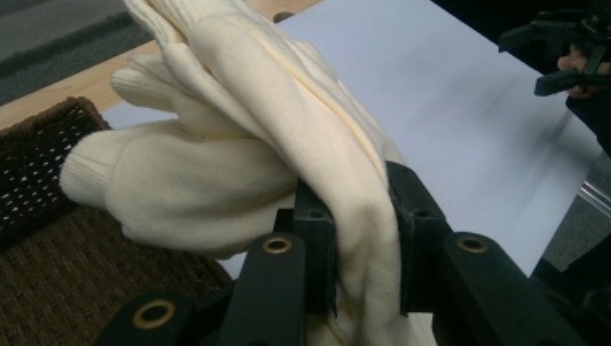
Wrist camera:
Figure out whether the spot at pixel (166, 137) or the spot at pixel (235, 86) is nearer the camera. Format: JSON

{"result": "spot at pixel (235, 86)"}

Guess how far the spot at pixel (584, 156) is from the lens. (in m) Format: JSON

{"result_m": 0.505}

Depth estimate for the spot at pixel (287, 279), please. (in m) Format: JSON

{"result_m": 0.062}

Please determine how far apart the spot at pixel (584, 156) and the spot at pixel (123, 205) are. (in m) Format: JSON

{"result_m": 0.620}

Let me know the depth of the spot at pixel (256, 179). (in m) Format: JSON

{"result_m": 0.101}

From where this photo was taken, how far away is the spot at pixel (123, 205) (m)? Format: JSON

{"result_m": 0.106}

Range to the spot at pixel (359, 280) (m)? Format: JSON

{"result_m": 0.086}

